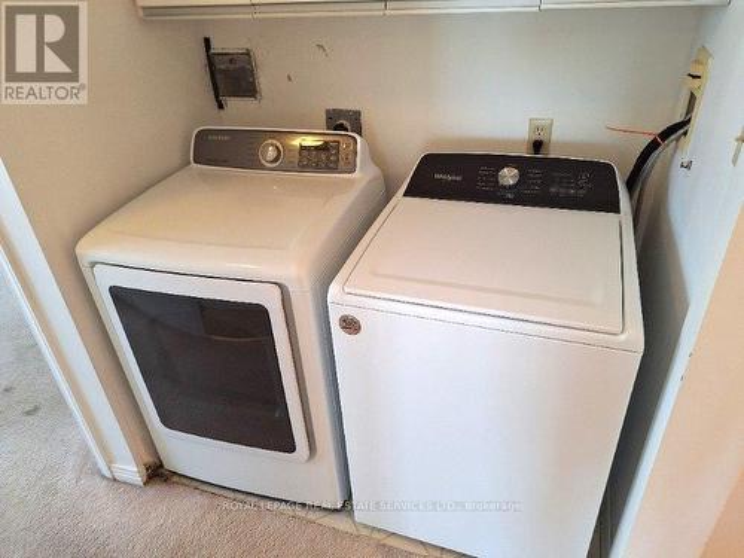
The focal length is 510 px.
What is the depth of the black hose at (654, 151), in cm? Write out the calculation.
Edge pixels: (690, 115), (628, 193)
Physical size ≈ 25.8 cm
Apparent size = √((690 - 628)² + (193 - 115)²) = 100 px
Depth = focal length × physical size / apparent size = 510 × 25.8 / 100 = 131.6 cm
